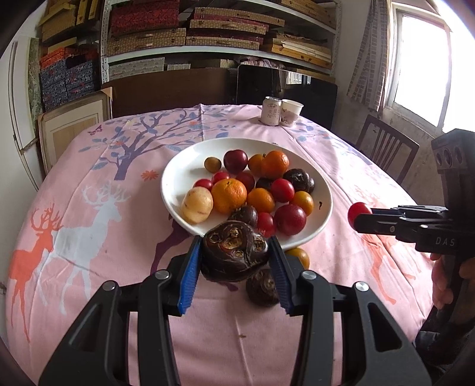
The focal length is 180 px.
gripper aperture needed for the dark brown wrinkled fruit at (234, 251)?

My estimate is 3.9 centimeters.

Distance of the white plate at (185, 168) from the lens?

That's 29.4 centimeters.

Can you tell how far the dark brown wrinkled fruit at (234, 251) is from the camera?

Roughly 10.2 centimeters from the viewpoint.

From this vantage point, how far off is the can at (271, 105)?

51.9 centimeters.

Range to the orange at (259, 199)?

That's 22.5 centimeters.

